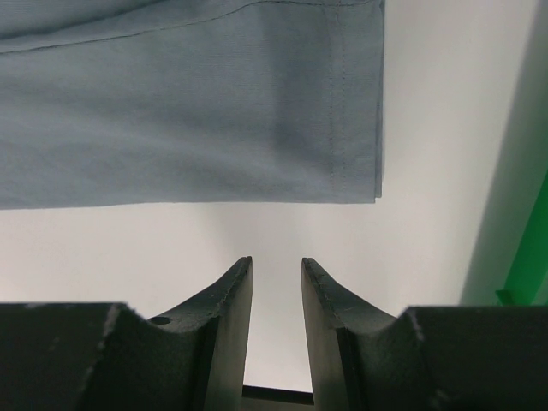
Prompt: the depth at the point at (63, 150) in cm?
Response: roughly 21.3 cm

Prompt: Depth reading at the point at (402, 106) in cm?
Response: roughly 16.5 cm

Prompt: is the point at (490, 284) closer than 50 cm to the camera
(Y/N)
Response: Y

